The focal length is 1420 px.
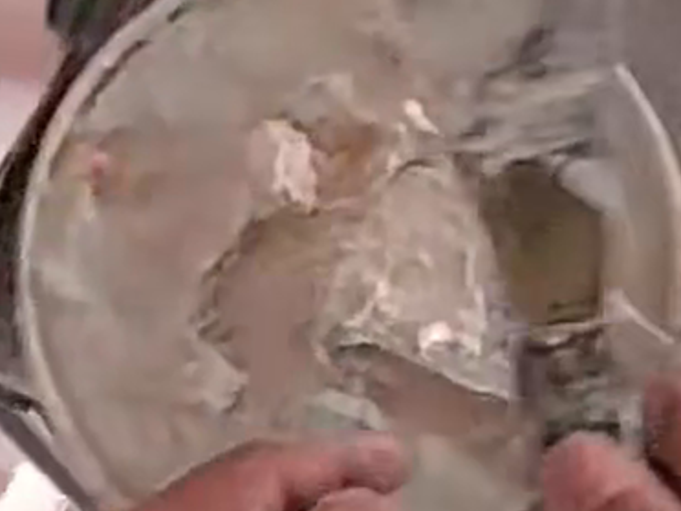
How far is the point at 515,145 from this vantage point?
0.957 feet

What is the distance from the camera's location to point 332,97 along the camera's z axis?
389mm

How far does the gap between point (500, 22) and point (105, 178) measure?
142 millimetres

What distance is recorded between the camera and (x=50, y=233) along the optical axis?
15.37 inches

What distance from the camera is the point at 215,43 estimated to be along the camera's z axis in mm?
400

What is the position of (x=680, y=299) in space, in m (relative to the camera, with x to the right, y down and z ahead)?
(0.092, 0.012, 0.380)

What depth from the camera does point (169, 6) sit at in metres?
0.399

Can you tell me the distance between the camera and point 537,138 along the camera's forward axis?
0.292 meters

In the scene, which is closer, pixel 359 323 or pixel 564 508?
pixel 564 508

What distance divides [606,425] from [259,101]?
0.160 metres

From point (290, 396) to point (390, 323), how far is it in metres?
0.038

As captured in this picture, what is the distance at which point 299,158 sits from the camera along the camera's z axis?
0.376 meters

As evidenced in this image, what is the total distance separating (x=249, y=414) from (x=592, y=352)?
122 mm

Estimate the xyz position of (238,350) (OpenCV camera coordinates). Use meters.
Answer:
(-0.027, 0.026, 0.388)

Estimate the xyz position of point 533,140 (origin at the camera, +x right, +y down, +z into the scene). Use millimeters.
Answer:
(40, -24, 292)

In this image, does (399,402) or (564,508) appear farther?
(399,402)

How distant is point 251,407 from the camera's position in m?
0.382

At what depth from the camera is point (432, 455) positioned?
38.1 cm

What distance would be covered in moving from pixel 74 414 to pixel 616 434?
159 mm
